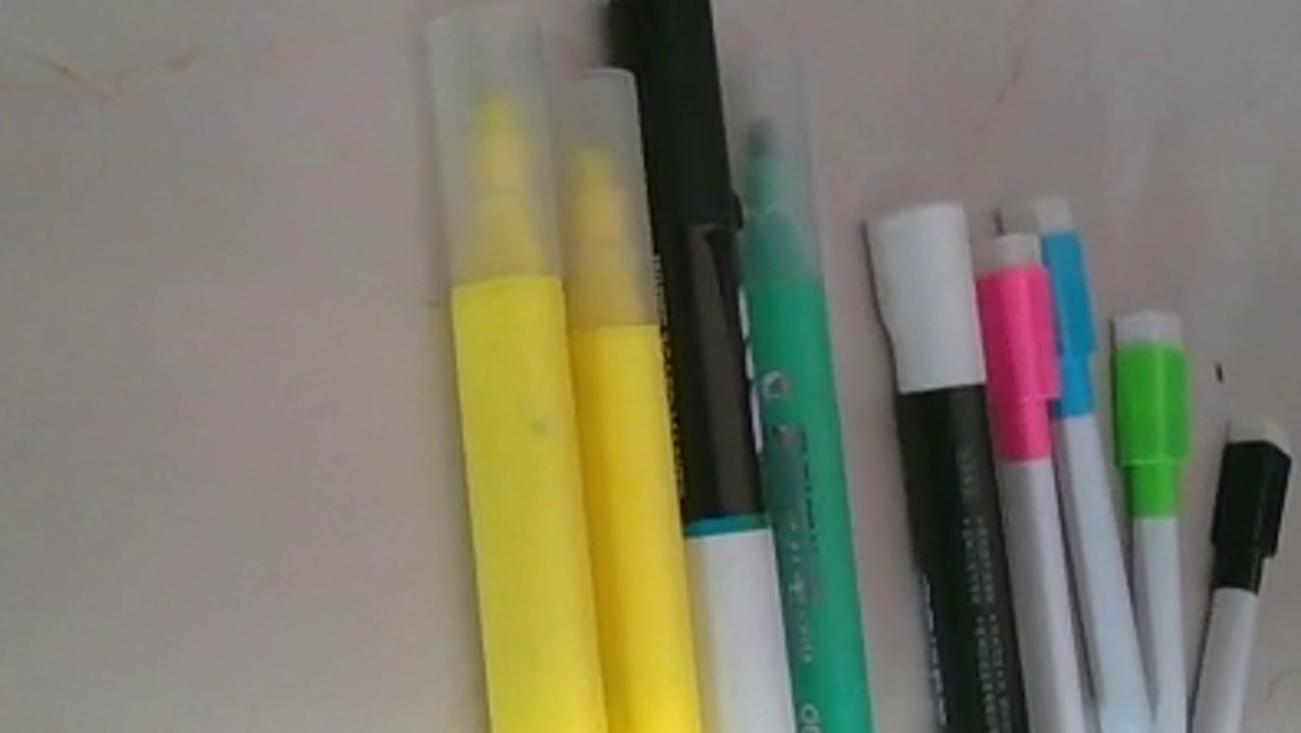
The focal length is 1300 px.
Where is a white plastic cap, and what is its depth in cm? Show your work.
Position in the image: (921, 244)
Endpoints: (915, 209), (937, 389)
Apparent size = sqrt((937 - 915)**2 + (389 - 209)**2) = 181 px
Real size ~ 3.0 cm
Distance = focal length * real size / apparent size = 1300 * 3.0 / 181 = 21.5 cm
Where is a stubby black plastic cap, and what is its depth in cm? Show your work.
Position in the image: (665, 44)
Endpoints: (641, 105), (722, 94)
Apparent size = sqrt((722 - 641)**2 + (105 - 94)**2) = 82 px
Real size ~ 1.2 cm
Distance = focal length * real size / apparent size = 1300 * 1.2 / 82 = 19.0 cm
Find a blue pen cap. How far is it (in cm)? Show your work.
Position in the image: (1052, 218)
Endpoints: (1057, 202), (1081, 414)
Apparent size = sqrt((1081 - 1057)**2 + (414 - 202)**2) = 213 px
Real size ~ 4.1 cm
Distance = focal length * real size / apparent size = 1300 * 4.1 / 213 = 25.0 cm
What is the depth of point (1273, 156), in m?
0.318
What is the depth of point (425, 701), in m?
0.168
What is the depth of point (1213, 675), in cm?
27.7
